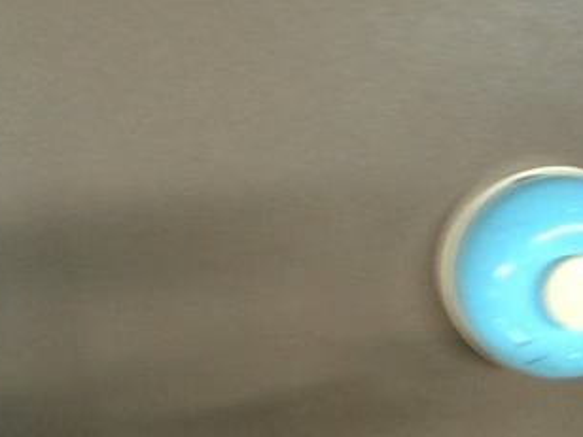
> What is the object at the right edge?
It is a round, glossy blue object with a cream center and rim, though exactly what it is isn't clear.
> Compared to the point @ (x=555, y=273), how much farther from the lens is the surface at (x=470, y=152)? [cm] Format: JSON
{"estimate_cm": 3.6}
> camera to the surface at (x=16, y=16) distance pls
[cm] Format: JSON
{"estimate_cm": 22.6}
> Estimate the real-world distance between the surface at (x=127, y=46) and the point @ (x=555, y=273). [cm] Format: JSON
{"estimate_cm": 14.2}
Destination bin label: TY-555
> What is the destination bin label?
TY-555
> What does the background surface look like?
Plain, greyish-brown surface
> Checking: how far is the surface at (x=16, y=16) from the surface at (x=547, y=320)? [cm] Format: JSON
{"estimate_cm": 18.0}
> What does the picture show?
A blurry view of a plain greyish-brown surface with a round, shiny blue object with a cream rim and center, partly cut off at the right edge.
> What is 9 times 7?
Nine times seven is 63.
